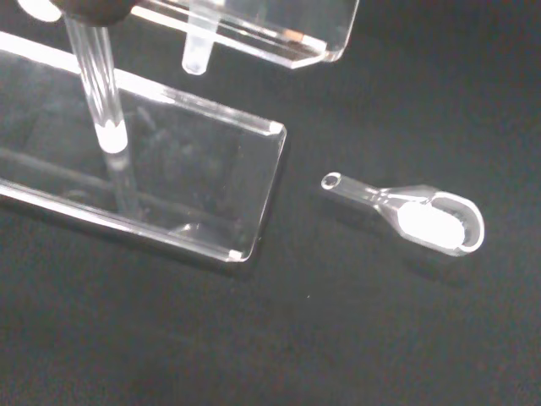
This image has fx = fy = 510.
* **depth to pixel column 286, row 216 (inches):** 12.8
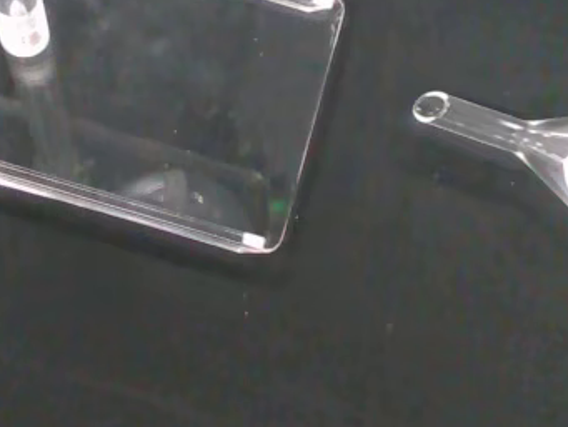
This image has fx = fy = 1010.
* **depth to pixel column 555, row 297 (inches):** 13.3
